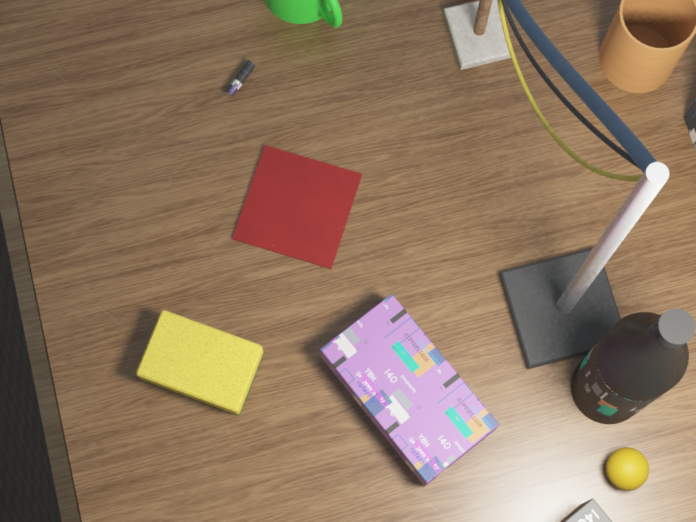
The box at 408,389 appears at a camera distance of 1.36 m.
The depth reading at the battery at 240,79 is 1.48 m.
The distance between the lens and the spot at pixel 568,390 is 1.40 m.
